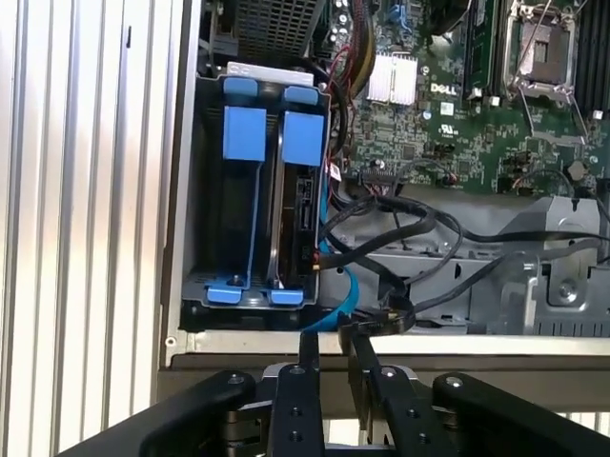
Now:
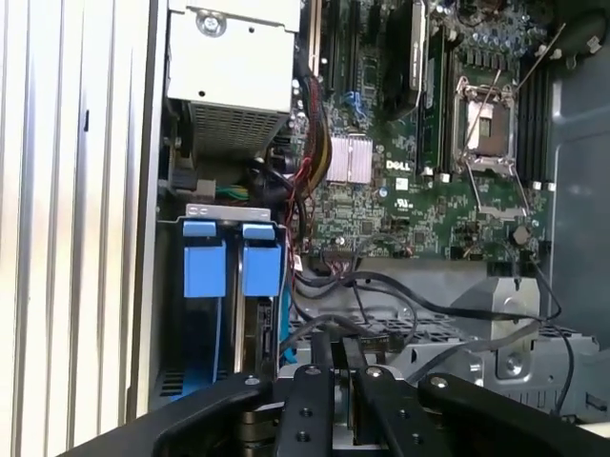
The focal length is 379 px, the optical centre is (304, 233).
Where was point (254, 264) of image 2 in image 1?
[295, 129]
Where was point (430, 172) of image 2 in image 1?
[478, 94]
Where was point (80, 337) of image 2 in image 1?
[118, 249]
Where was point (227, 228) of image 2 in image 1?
[268, 98]
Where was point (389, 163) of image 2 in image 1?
[434, 86]
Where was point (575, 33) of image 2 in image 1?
out of view
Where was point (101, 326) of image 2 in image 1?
[138, 239]
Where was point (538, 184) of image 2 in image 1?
[599, 113]
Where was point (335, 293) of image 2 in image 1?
[372, 222]
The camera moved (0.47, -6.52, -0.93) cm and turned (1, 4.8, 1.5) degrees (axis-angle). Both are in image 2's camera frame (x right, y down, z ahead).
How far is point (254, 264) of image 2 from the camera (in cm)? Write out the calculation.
Same point in image 1: (295, 129)
Lens distortion: small
With the camera's turn undone = (295, 129) rotated by (-1, -4.8, -1.5) degrees = (261, 136)
Parallax in y = 136 - 264 = -128 px
Pixels from centre = 136 - 233 = -97 px
Depth = (focal length × move down - pixels from centre × move ahead) / parallax = (379 × (-6.52) - (-97) × (-0.93)) / (-128) = (-2471.08 - 90.21) / (-128) = -2561.29 / (-128) = 20.0 cm
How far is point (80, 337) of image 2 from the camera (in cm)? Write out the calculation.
Same point in image 1: (118, 249)
Lens distortion: small
With the camera's turn undone = (118, 249) rotated by (-1, -4.8, -1.5) degrees = (77, 262)
Parallax in y = 262 - 337 = -75 px
Pixels from centre = 262 - 233 = 29 px
Depth = (focal length × move down - pixels from centre × move ahead) / parallax = (379 × (-6.52) - 29 × (-0.93)) / (-75) = (-2471.08 - (-26.97)) / (-75) = -2444.11 / (-75) = 32.6 cm
